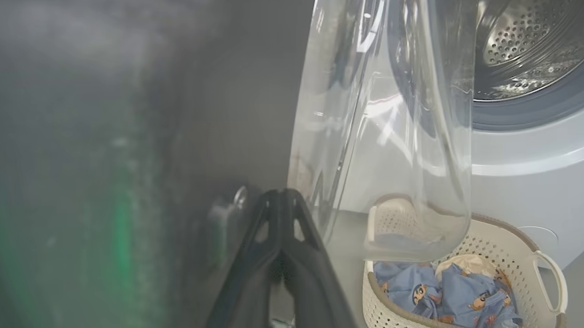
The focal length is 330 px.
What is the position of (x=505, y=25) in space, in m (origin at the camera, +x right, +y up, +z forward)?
(0.469, 0.303, 0.692)

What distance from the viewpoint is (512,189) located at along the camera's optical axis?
0.548m

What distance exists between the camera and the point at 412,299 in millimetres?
492

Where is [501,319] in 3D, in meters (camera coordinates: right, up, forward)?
(0.311, -0.232, 0.497)

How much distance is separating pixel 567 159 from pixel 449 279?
0.854 feet

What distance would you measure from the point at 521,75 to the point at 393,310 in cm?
61.2

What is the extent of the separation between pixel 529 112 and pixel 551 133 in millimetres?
52

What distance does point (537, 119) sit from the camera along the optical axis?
48.2 centimetres

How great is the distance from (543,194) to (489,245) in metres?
0.126

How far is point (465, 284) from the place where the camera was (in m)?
0.524

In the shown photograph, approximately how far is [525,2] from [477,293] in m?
0.592

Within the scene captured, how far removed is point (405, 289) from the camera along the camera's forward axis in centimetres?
50.9

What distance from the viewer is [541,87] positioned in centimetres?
48.9

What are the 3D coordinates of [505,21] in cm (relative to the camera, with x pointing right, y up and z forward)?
(46.6, 30.9, 68.6)

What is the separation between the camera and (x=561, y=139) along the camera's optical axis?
492 mm

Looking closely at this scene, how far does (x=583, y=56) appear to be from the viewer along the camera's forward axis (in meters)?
0.450

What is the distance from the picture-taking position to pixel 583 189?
20.36 inches
